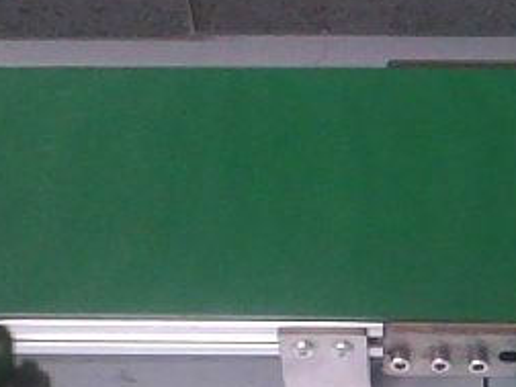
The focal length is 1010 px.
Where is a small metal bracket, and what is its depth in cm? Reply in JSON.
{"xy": [324, 361], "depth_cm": 38.2}
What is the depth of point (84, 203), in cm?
42.2
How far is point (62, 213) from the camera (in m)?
0.418
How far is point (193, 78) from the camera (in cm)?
47.7
